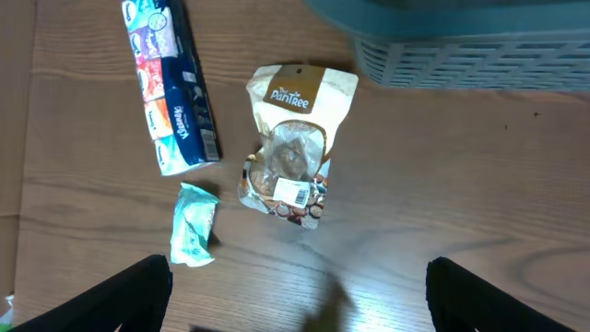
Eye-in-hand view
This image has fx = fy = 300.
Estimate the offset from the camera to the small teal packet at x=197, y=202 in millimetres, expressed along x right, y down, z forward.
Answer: (-141, 51, 424)
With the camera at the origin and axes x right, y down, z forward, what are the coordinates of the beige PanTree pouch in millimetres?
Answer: (6, -95, 390)
